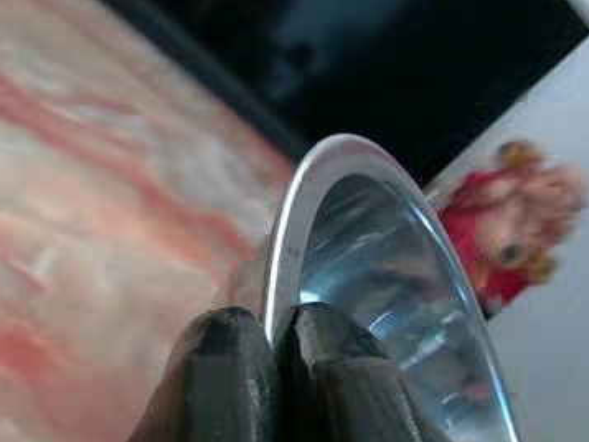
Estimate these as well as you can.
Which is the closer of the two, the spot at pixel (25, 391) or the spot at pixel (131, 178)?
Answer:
the spot at pixel (25, 391)
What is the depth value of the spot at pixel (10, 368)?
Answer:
roughly 23.3 cm
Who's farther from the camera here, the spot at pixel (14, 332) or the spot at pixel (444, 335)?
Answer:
the spot at pixel (14, 332)
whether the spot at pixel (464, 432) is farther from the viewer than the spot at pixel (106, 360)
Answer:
no
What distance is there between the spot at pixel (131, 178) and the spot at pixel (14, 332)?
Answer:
roughly 22.3 cm
